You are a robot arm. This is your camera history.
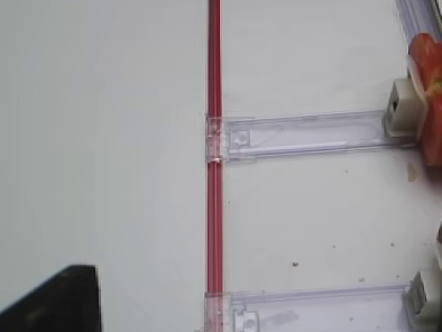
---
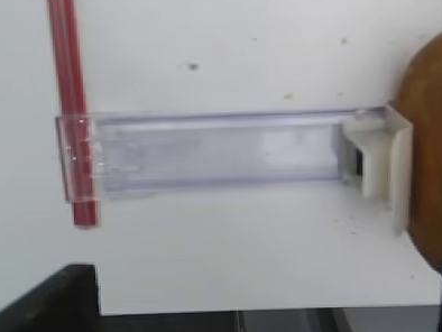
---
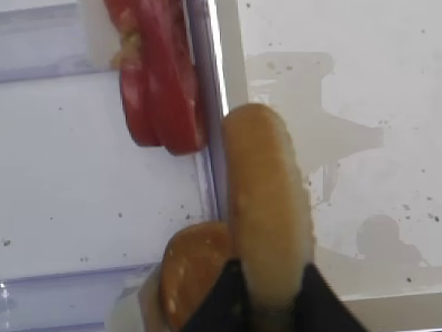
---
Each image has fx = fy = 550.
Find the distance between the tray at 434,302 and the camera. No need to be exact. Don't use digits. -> Twenty-eight centimetres.
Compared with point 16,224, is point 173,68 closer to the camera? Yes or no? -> Yes.
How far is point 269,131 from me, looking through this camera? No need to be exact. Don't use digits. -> Twelve centimetres.
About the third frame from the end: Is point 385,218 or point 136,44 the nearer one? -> Point 385,218.
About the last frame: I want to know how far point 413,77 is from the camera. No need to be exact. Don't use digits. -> Twenty-six centimetres.
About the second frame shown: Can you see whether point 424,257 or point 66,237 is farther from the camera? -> Point 66,237.
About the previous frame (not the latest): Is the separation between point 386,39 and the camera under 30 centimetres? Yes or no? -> Yes.
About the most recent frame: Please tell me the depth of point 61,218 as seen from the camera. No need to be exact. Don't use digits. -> Thirty centimetres.
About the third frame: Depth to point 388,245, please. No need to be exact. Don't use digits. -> Twenty-eight centimetres.
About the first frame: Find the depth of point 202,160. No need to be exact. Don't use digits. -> Forty centimetres.
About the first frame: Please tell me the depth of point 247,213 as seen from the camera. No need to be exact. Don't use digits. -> Thirty-seven centimetres.
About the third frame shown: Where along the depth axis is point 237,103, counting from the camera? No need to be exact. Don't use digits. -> Twenty-seven centimetres.
